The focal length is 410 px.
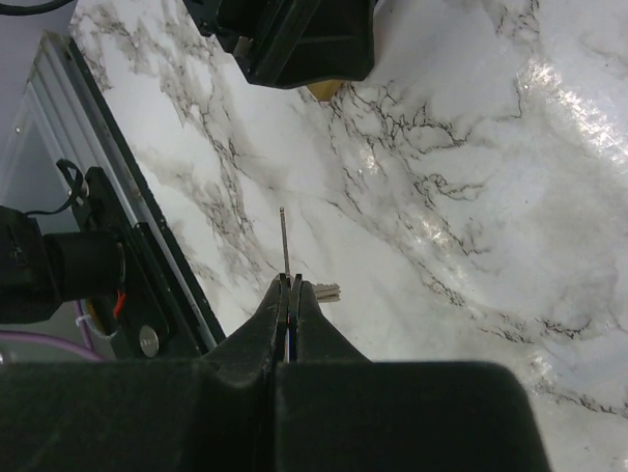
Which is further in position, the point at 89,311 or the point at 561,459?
the point at 89,311

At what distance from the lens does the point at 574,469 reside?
0.608ft

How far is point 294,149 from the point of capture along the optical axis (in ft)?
0.877

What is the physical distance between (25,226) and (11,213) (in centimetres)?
1.4

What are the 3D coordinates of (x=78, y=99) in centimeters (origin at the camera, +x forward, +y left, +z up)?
(43.8, 25.8, 14.9)

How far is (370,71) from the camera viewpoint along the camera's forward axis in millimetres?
222

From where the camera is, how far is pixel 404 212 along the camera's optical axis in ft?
0.741

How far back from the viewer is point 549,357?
188 mm

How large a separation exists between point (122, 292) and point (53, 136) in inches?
9.19

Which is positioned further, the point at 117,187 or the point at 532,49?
the point at 117,187

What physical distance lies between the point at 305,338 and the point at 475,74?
0.170 meters

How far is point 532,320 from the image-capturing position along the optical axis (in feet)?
0.630

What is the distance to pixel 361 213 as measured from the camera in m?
0.242

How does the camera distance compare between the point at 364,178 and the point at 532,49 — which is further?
the point at 364,178

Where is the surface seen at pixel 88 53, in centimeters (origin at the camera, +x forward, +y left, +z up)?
(41.7, 23.4, 19.0)

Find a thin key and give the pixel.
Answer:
[284, 240]

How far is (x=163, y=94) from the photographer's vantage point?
0.347 m

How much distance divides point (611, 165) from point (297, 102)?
17.4cm
